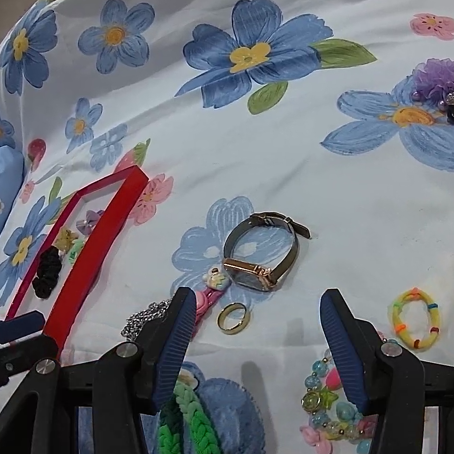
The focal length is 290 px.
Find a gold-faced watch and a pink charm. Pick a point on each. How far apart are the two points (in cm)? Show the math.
Gold-faced watch: pixel (255, 277), depth ≈ 19.1 cm
Pink charm: pixel (313, 436), depth ≈ 11.5 cm
Gap across the image ≈ 7.8 cm
Depth gap = 19.1 - 11.5 = 7.6 cm
Distance = sqrt(gap across the image^2 + depth gap^2) = sqrt(7.8^2 + 7.6^2) = 10.9 cm
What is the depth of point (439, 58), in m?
0.27
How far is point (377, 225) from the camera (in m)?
0.18
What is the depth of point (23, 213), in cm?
57.5
